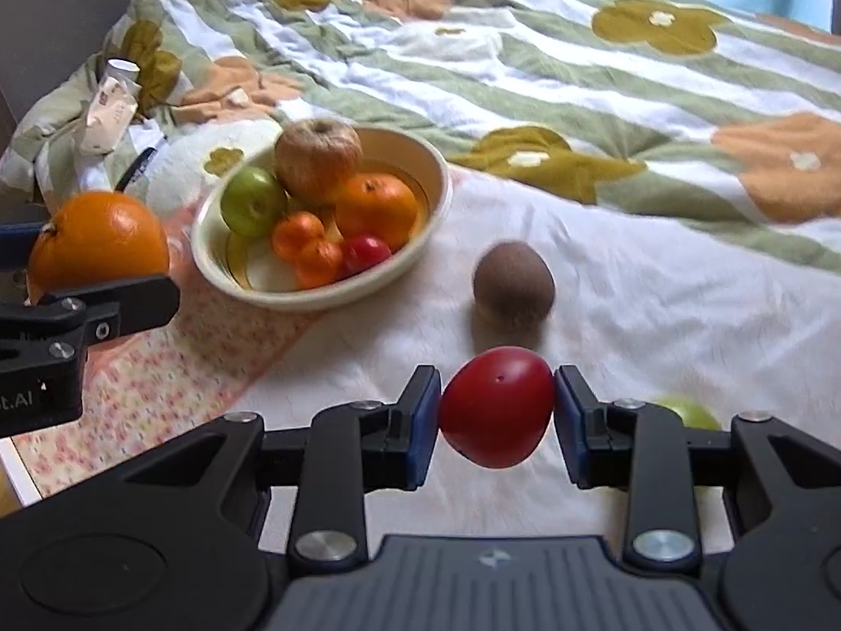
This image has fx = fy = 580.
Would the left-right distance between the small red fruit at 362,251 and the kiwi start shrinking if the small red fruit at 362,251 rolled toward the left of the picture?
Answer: no
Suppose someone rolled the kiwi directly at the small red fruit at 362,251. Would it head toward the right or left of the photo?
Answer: left
